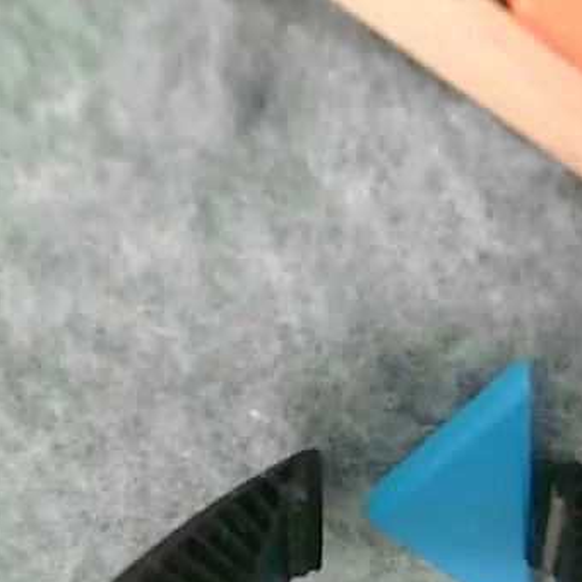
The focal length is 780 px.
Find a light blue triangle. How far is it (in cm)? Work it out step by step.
Position in the image: (469, 500)
Edge pixels: (368, 492), (531, 492)
Size in the image = 531 − 368 = 163 px
Physical size ≈ 2.5 cm
Depth = focal length × physical size / size in the image = 780 × 2.5 / 163 = 12.0 cm
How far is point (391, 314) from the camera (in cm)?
11.1
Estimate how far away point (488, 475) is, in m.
0.116
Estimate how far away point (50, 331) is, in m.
0.115
